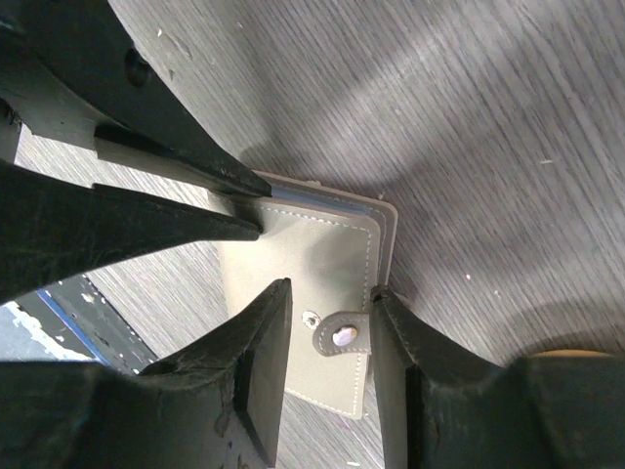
Seen from the camera, pixel [305, 320] lies further off than pixel [130, 106] by about 8.4cm.
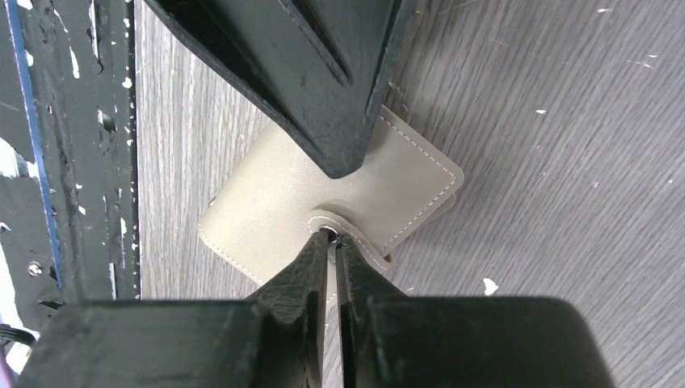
Seen from the camera, pixel [145, 170] lies further off than pixel [255, 204] by about 3.6cm.
